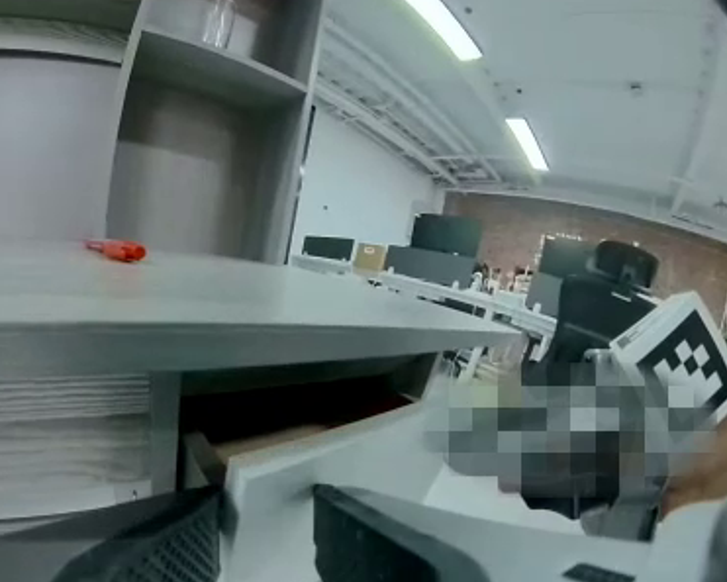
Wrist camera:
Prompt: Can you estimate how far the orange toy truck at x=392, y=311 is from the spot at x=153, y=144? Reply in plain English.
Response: This photo doesn't show any orange toy truck.

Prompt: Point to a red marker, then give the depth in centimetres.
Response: x=114, y=253, 12.6 cm

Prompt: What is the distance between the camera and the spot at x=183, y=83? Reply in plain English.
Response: Around 35.8 cm.

